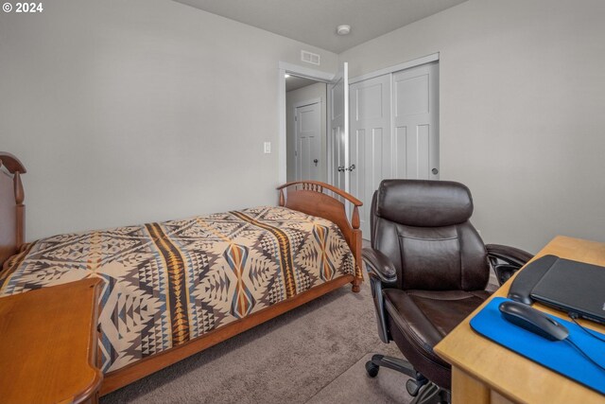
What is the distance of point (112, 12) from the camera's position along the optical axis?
2391mm

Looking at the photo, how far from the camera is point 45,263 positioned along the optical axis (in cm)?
154

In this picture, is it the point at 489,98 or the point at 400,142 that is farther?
the point at 400,142

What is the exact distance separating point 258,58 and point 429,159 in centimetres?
215

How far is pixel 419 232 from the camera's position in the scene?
1.62 metres

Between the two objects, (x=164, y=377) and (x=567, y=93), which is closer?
(x=164, y=377)

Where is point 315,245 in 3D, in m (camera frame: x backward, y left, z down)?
(-2.21, -0.10, 0.33)

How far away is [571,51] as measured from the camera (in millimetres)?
2154

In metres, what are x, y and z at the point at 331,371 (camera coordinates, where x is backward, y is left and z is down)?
(-1.61, -0.16, 0.92)

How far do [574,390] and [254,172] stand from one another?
303cm

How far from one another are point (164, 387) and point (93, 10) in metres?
2.74

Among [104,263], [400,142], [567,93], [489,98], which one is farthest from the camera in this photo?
[400,142]

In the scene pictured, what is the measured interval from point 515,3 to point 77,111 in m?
3.60

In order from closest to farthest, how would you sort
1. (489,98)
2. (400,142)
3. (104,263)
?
(104,263) → (489,98) → (400,142)

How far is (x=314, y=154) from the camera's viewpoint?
5.08 metres

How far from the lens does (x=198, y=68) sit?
2.85 m

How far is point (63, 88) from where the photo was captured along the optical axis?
88.2 inches

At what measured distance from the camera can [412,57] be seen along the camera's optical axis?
3.13 meters

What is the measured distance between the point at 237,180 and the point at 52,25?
6.11 ft

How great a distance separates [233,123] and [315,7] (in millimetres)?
1347

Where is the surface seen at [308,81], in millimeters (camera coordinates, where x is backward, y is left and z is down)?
(-4984, -104, -2025)

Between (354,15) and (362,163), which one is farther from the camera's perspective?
(362,163)

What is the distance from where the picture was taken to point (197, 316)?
1.59 meters
